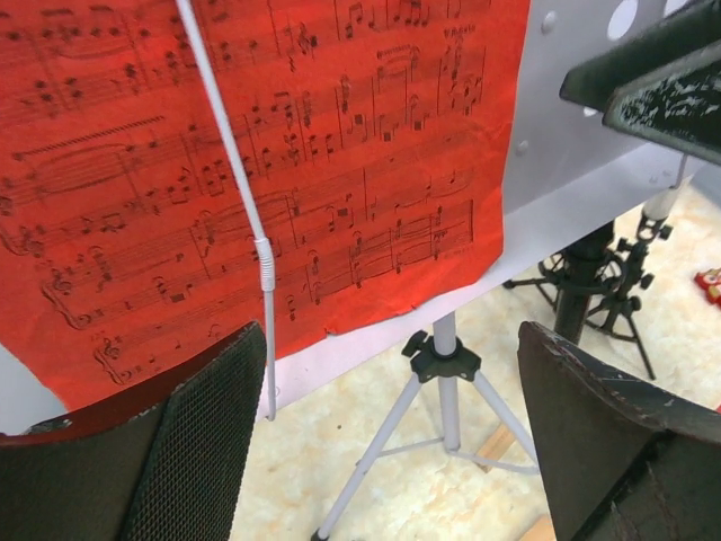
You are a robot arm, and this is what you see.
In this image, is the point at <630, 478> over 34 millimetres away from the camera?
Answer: yep
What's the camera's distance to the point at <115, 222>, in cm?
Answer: 15.7 centimetres
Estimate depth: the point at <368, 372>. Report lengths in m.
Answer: 0.744 metres
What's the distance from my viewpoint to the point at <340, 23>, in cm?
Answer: 15.3 centimetres
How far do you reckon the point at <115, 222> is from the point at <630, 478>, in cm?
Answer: 15.3 centimetres
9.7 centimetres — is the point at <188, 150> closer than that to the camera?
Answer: nope
